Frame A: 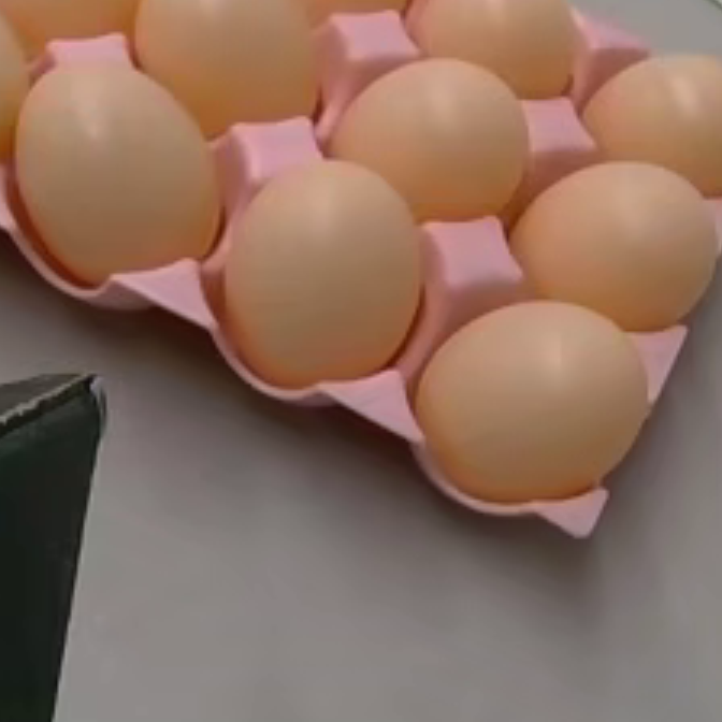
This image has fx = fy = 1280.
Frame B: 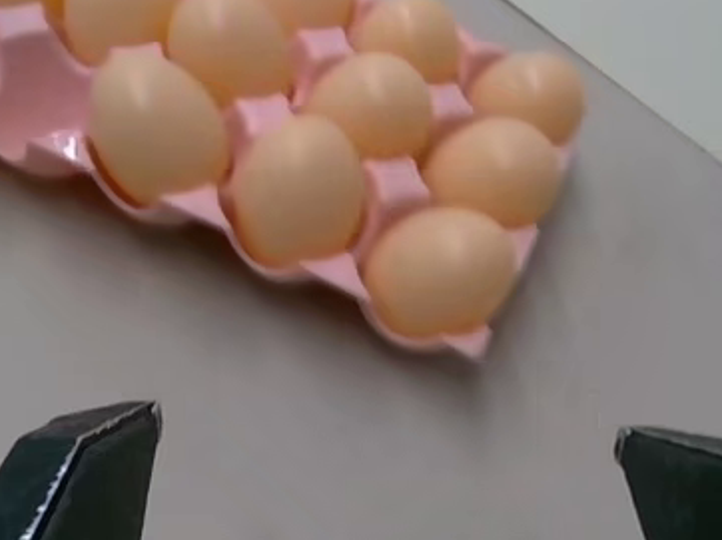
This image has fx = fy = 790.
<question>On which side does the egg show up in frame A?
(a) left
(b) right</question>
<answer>b</answer>
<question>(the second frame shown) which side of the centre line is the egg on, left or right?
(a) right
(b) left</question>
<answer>b</answer>
